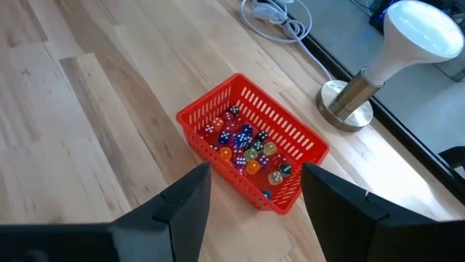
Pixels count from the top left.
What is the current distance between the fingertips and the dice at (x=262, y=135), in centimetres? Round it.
21
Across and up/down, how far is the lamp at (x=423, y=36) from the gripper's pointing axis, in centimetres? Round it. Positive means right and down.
20, -6
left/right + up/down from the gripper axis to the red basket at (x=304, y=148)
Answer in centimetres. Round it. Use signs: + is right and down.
8, 7
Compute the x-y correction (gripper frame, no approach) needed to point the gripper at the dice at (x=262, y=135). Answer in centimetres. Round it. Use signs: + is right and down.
2, 6
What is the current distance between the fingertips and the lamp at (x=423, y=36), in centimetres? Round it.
29
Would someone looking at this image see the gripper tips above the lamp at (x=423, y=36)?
no
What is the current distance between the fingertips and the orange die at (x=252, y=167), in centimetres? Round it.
19
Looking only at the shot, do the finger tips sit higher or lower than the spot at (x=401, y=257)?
higher
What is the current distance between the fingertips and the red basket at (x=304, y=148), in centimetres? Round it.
21
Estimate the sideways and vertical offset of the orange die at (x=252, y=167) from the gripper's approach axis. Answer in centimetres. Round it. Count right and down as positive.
1, 9
